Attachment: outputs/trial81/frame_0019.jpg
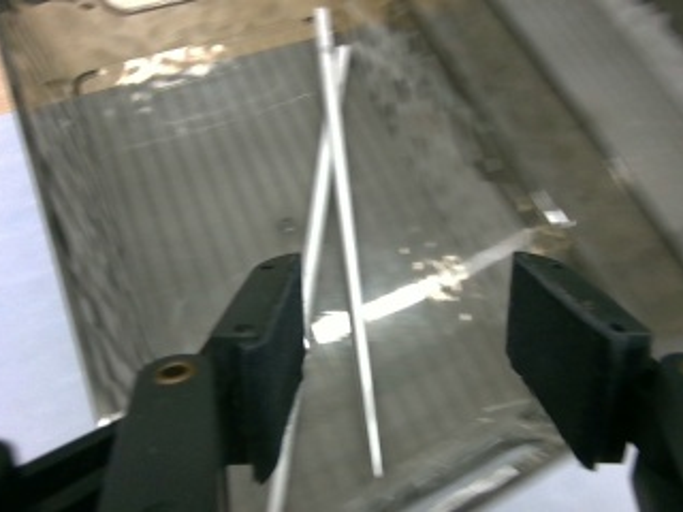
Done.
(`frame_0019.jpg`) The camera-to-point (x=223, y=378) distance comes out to seven centimetres.
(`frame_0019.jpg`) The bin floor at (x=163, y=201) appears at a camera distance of twenty-three centimetres.
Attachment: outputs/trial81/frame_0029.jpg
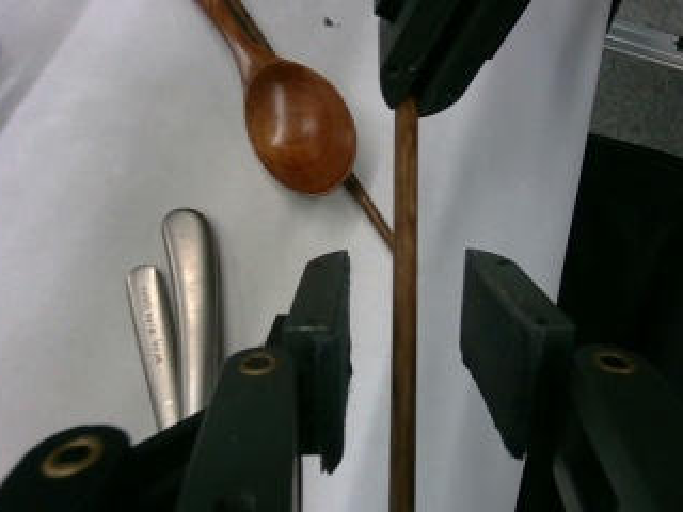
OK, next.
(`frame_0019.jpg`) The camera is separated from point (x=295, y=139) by twenty-five centimetres.
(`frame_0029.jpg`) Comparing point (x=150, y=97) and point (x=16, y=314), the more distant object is point (x=150, y=97).
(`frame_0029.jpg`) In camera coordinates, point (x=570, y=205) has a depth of nineteen centimetres.
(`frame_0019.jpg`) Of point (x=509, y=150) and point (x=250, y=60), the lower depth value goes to point (x=509, y=150).
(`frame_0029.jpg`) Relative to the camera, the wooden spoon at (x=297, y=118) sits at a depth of eighteen centimetres.
